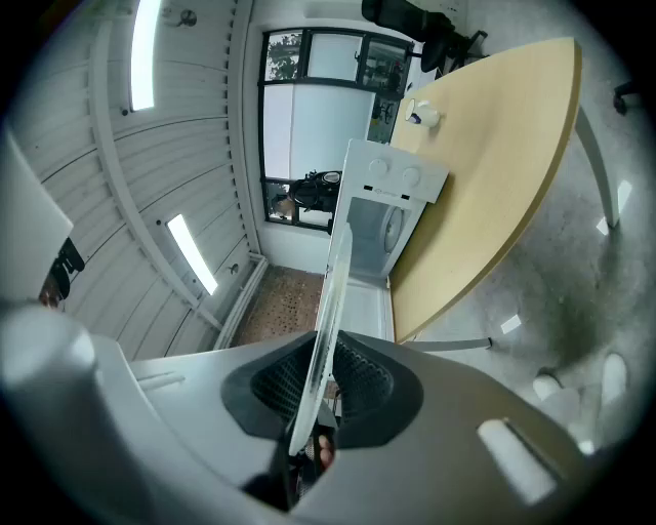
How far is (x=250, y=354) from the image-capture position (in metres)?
0.068

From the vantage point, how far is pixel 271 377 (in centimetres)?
6.2

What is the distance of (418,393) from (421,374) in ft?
0.041

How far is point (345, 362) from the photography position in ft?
0.282

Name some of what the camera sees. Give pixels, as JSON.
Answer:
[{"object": "large window", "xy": [308, 112]}]

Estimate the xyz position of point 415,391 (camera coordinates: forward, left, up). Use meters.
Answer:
(0.044, -0.033, -0.050)

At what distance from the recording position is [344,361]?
87mm

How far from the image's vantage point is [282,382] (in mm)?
70

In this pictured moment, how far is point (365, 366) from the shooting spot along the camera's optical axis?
0.071 meters

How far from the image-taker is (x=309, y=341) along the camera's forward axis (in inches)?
3.74

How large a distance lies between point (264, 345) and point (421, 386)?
81 millimetres

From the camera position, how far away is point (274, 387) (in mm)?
64

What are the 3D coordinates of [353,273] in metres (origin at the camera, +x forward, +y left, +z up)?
(0.576, -0.092, -0.052)
